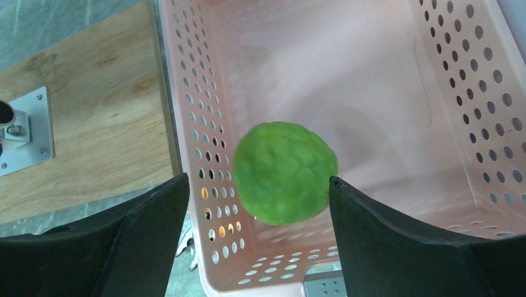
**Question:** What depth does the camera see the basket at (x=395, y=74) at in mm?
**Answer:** 236 mm

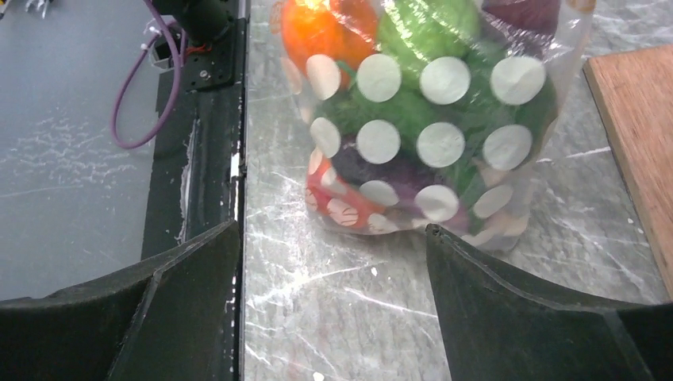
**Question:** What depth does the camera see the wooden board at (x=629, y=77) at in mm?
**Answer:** 325 mm

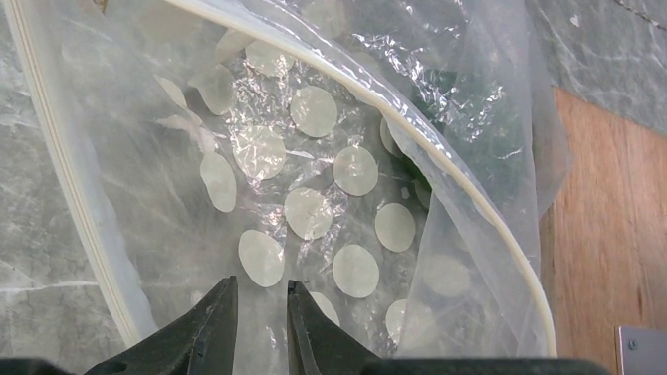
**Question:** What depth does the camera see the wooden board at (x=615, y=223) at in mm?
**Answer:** 324 mm

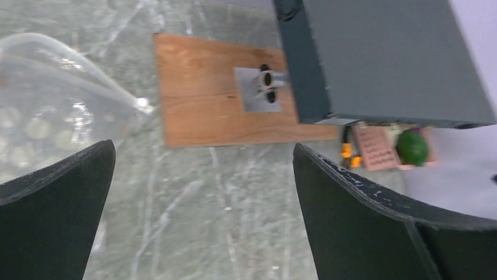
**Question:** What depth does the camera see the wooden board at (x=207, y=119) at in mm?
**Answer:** 577 mm

